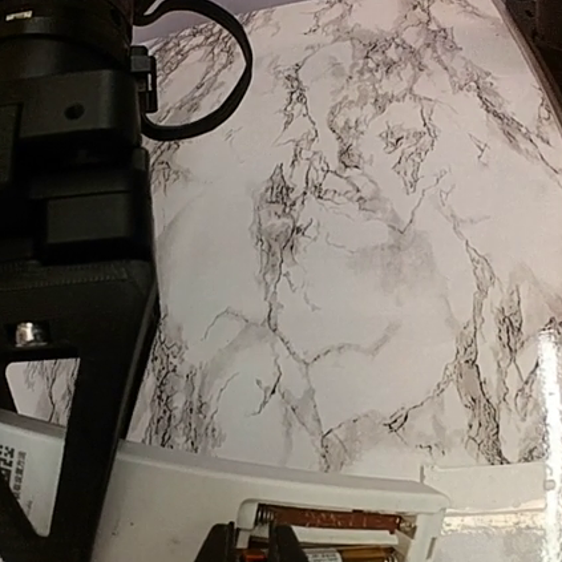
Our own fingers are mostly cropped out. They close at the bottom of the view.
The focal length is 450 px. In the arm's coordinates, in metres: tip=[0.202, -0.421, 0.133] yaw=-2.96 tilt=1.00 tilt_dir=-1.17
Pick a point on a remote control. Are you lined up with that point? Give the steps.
Remote control: at (186, 502)
Going straight down, the gripper lands at: (255, 542)
Error right in the image ≈ -0.013 m
Error up in the image ≈ 0.010 m
Image right, in the arm's axes = (cos(yaw), sin(yaw)) = (cos(-2.96), sin(-2.96)) = (-0.984, -0.181)
Image up, in the arm's axes = (-sin(yaw), cos(yaw)) = (0.181, -0.984)
Move = error right × image right + error up × image up = -0.013 × (-0.984, -0.181) + 0.010 × (0.181, -0.984) = (0.015, -0.007) m
Target = tip + move = (0.202, -0.421) + (0.015, -0.007) = (0.217, -0.428) m
Distance to move = √(0.015² + (-0.007)²) = 0.017 m
Lined up (within 0.02 m)? 0.017 < 0.02, so yes
